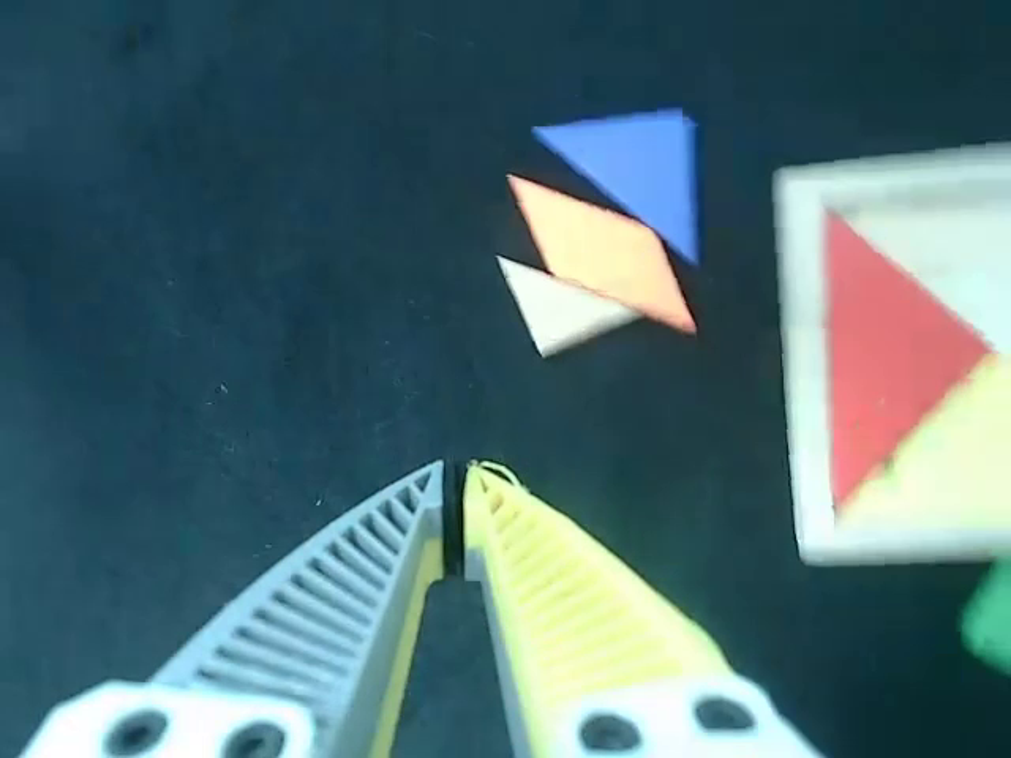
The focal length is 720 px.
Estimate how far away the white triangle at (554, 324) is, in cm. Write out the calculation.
Physical span ≈ 2.5 cm
Edges: (542, 355), (570, 285)
Apparent span = sqrt((570 - 542)^2 + (355 - 285)^2) = 75 px
Depth = focal length * physical span / apparent span = 720 * 2.5 / 75 = 24.0 cm
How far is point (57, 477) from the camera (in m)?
0.268
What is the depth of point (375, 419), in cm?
25.0
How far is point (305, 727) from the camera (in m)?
0.069
